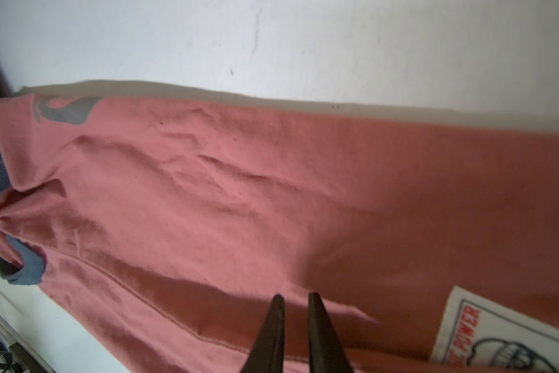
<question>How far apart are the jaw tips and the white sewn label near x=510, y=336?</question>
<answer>About 0.078 metres.</answer>
